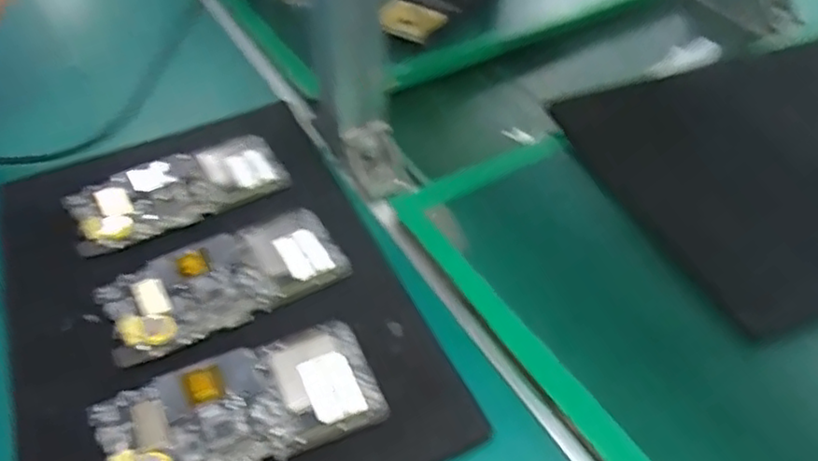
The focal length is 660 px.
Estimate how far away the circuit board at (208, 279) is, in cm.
44.5
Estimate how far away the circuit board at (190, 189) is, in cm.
50.9
